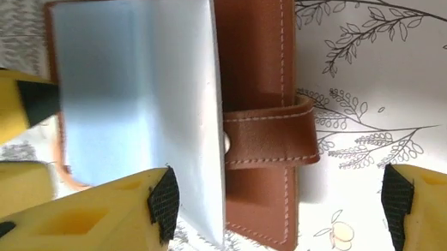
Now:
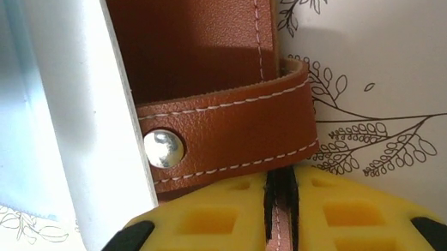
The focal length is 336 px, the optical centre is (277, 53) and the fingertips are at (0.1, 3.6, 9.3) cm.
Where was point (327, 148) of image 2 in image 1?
[353, 150]
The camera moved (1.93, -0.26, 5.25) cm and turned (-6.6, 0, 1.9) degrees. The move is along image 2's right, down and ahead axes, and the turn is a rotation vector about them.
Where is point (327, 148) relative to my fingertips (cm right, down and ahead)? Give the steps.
Match in image 1: (353, 150)
Lens distortion: small
Without the rotation = (353, 150) rotated by (6.6, 0, -1.9) degrees = (354, 107)
Shift in y = 107 - 148 = -41 px
Pixels from centre = 107 - 53 = 54 px
Depth = (focal length * move down - pixels from centre * move ahead) / shift = (336 * (-0.26) - 54 * 5.25) / (-41) = (-87.36 - 283.5) / (-41) = -370.86 / (-41) = 9.0 cm
Right of the camera = (x - centre x) * depth / focal length = (327 - 277) * 9.0 / 336 = 1.3 cm
Down from the camera = (y - centre y) * depth / focal length = (148 - 53) * 9.0 / 336 = 2.5 cm
From the fingertips = (right, down, depth) - fingertips = (1.3, 2.5, 9.0) - (0.1, 3.6, 9.3) = (1.2, -1.1, -0.3) cm
Between the fingers? yes
